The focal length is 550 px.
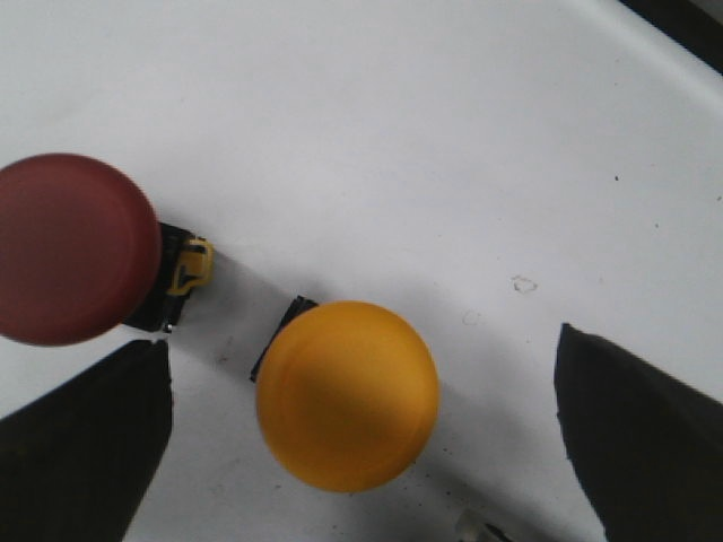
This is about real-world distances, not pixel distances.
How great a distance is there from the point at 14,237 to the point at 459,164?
0.143 m

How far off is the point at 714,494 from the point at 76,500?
7.9 centimetres

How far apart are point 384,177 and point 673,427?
13.8cm

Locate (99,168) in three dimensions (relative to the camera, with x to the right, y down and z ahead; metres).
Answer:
(-0.053, -0.016, 0.112)

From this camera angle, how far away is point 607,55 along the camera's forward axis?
218 mm

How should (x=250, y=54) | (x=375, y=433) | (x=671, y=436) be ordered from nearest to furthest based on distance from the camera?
(x=671, y=436) < (x=375, y=433) < (x=250, y=54)

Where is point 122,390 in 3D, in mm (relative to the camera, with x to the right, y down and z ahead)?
(-36, 22, 85)

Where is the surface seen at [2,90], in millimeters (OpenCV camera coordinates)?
(-117, -51, 182)

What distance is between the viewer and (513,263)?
0.662ft

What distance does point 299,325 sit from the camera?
4.57 inches

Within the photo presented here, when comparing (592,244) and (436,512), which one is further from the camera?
(592,244)

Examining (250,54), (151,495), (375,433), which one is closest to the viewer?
(375,433)

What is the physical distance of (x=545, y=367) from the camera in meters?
0.199

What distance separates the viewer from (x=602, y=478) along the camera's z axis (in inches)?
3.49

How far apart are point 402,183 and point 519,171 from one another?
45mm

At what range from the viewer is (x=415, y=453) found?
115 mm

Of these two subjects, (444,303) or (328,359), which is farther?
(444,303)

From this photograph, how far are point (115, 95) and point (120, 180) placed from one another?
0.294 feet

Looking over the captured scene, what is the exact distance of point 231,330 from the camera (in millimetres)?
184

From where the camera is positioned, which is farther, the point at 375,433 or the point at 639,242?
the point at 639,242

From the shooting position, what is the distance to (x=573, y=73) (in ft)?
0.705

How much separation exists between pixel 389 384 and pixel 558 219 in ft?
0.395

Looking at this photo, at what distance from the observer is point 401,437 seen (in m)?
0.114
